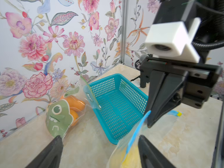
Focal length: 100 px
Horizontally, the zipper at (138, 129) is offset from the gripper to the right.
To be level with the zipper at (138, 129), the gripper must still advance 2.8 centimeters.
